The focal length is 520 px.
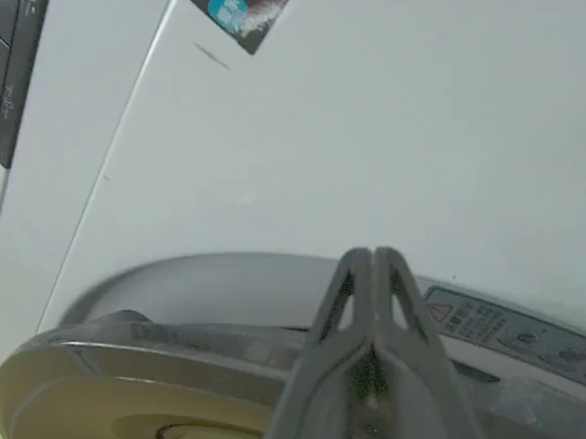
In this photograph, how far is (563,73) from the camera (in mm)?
123

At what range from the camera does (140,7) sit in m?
0.183

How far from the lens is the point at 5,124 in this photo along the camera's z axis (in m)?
0.253

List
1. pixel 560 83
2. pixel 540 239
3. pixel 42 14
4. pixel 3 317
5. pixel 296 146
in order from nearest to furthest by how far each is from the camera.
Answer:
pixel 560 83 → pixel 540 239 → pixel 296 146 → pixel 42 14 → pixel 3 317

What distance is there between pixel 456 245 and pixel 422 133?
0.041 m

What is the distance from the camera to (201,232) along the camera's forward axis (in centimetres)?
22.5

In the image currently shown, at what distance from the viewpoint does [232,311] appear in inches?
9.62

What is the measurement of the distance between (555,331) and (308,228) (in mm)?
103

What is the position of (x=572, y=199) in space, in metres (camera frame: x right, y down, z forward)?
(0.080, -0.006, 0.140)

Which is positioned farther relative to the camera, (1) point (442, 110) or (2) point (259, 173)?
(2) point (259, 173)

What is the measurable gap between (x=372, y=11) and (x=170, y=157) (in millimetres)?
104

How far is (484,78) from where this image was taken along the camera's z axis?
0.133 m

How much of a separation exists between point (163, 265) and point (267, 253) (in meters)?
0.063

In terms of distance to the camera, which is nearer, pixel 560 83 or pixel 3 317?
pixel 560 83

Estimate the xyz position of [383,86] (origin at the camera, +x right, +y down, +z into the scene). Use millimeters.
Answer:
(26, -39, 150)

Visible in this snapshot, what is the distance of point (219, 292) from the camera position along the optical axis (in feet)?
0.792

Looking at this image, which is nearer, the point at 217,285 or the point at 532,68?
the point at 532,68

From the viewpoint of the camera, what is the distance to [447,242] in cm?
16.7

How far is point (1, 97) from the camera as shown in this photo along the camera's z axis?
24.5 cm

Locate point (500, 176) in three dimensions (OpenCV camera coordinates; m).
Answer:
(0.060, -0.013, 0.146)

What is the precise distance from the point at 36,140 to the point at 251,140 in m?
0.117

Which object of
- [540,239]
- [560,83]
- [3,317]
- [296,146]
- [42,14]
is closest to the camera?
[560,83]

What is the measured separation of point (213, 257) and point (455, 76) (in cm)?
13.3
